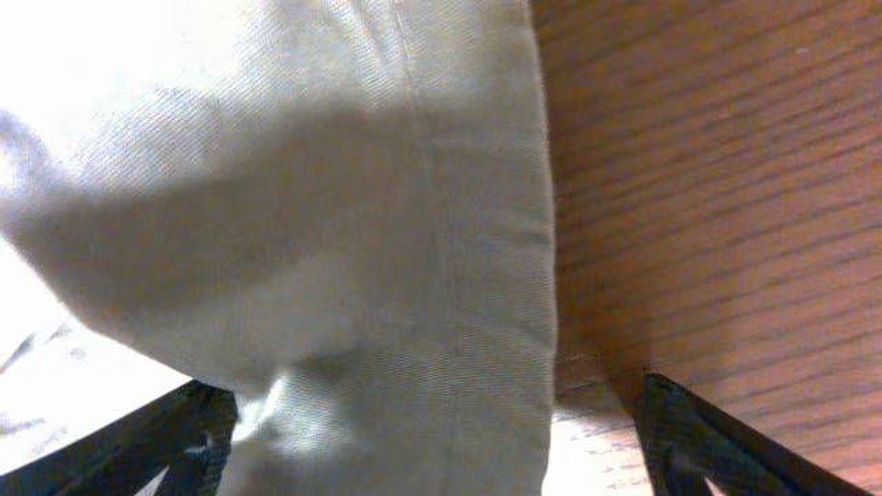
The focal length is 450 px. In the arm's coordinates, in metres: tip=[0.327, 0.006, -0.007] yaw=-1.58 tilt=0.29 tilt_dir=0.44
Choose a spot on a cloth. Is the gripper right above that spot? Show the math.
Cloth: pixel (277, 215)
Going straight down, the gripper lands at: (437, 404)
Offset right in the image ≈ -0.032 m
Offset up in the image ≈ 0.042 m
Image right, in the arm's axes = (cos(yaw), sin(yaw)) = (cos(-1.58), sin(-1.58)) = (-0.009, -1.000)
Image up, in the arm's axes = (-sin(yaw), cos(yaw)) = (1.000, -0.009)
Move = offset right × image right + offset up × image up = -0.032 × (-0.009, -1.000) + 0.042 × (1.000, -0.009) = (0.042, 0.032) m
New position = tip + move = (0.327, 0.006) + (0.042, 0.032) = (0.369, 0.038) m
Distance to move = √(0.042² + 0.032²) = 0.053 m
Lined up (within 0.02 m)? 0.053 ≥ 0.02, so no
